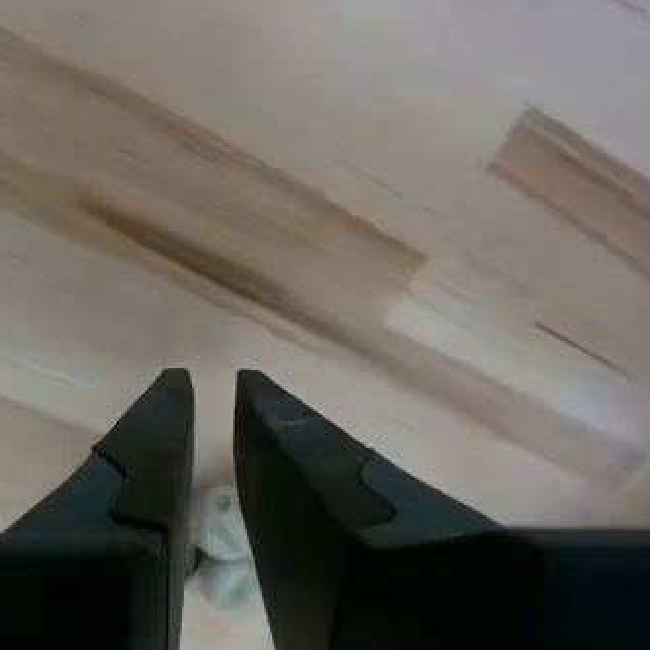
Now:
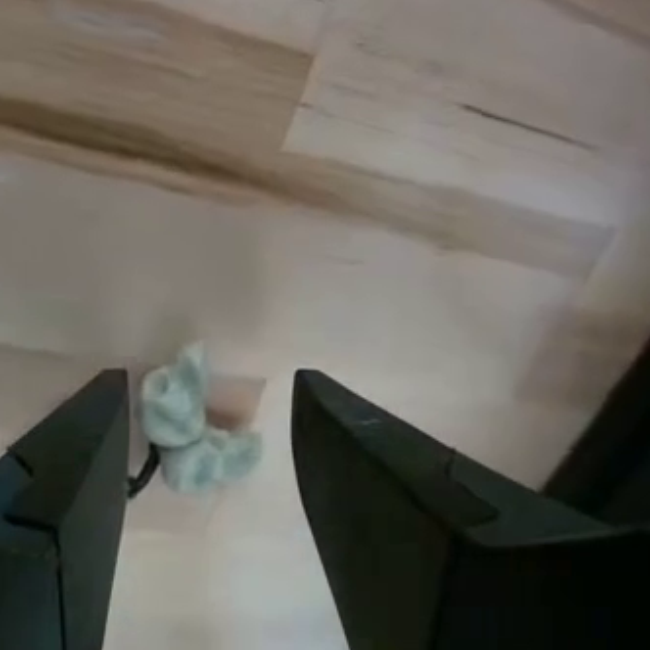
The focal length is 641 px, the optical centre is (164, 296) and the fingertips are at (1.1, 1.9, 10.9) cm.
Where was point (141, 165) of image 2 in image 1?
[259, 308]
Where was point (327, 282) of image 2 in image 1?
[384, 440]
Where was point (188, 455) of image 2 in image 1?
[230, 571]
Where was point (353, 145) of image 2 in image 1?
[437, 332]
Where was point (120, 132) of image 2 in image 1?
[251, 278]
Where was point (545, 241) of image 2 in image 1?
[579, 447]
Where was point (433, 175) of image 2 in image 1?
[497, 371]
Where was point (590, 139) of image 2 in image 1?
[633, 371]
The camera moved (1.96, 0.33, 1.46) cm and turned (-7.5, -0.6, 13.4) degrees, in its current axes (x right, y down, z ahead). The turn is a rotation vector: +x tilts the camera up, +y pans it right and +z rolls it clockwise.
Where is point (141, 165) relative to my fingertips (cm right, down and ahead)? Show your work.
In image 1: (259, 308)
Lens distortion: small
With the camera's turn undone = (259, 308) rotated by (7.5, 0.6, -13.4) degrees = (257, 201)
Parallax in x = 257 - 141 = 116 px
Pixels from centre = 257 - 164 = 93 px
Depth = (focal length · move right - pixels from centre · move ahead) / parallax = (641 · 1.96 - 93 · 1.46) / 116 = (1256.36 - 135.78) / 116 = 1120.58 / 116 = 9.7 cm
Right of the camera = (x - centre x) · depth / focal length = (141 - 164) · 9.7 / 641 = -0.3 cm
Down from the camera = (y - centre y) · depth / focal length = (165 - 296) · 9.7 / 641 = -2.0 cm
Offset = (right, down, depth) - fingertips = (-0.3, -2.0, 9.7) - (1.1, 1.9, 10.9) = (-1.4, -3.9, -1.2) cm
Between the fingers? no
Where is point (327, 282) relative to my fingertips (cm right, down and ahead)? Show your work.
In image 1: (384, 440)
Lens distortion: small
With the camera's turn undone = (384, 440) rotated by (7.5, 0.6, -13.4) degrees = (405, 300)
Parallax in x = 405 - 327 = 78 px
Pixels from centre = 405 - 164 = 241 px
Depth = (focal length · move right - pixels from centre · move ahead) / parallax = (641 · 1.96 - 241 · 1.46) / 78 = (1256.36 - 351.86) / 78 = 904.5 / 78 = 11.6 cm
Right of the camera = (x - centre x) · depth / focal length = (327 - 164) · 11.6 / 641 = 2.9 cm
Down from the camera = (y - centre y) · depth / focal length = (282 - 296) · 11.6 / 641 = -0.3 cm
Offset = (right, down, depth) - fingertips = (2.9, -0.3, 11.6) - (1.1, 1.9, 10.9) = (1.8, -2.2, 0.7) cm
Between the fingers? maybe
